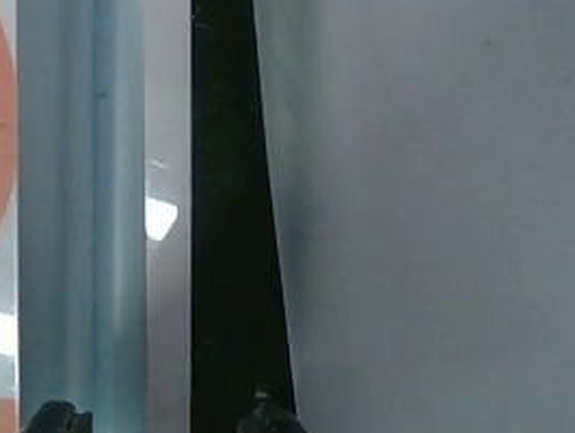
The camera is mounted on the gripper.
Depth of the surface at (489, 208) from the viewer? Reply in plain English. It's roughly 83 millimeters from the lens.
Depth of the surface at (171, 182) from the viewer? Reply in plain English. It's roughly 87 millimeters from the lens.
Depth of the surface at (65, 57) from the viewer? Reply in plain English. It's roughly 83 millimeters from the lens.
Depth of the surface at (94, 29) from the viewer? Reply in plain English. It's roughly 84 millimeters from the lens.
Depth of the surface at (552, 44) from the viewer? Reply in plain English. It's roughly 78 millimeters from the lens.
Depth of the surface at (346, 169) from the viewer? Reply in plain English. It's roughly 83 millimeters from the lens.
Find out if the surface at (416, 98) is farther than 40 millimeters from the camera
(yes/no) Yes
Judging from the image, how far is the surface at (346, 169) from the surface at (171, 182)? Reply in plain English. Close to 18 millimeters.
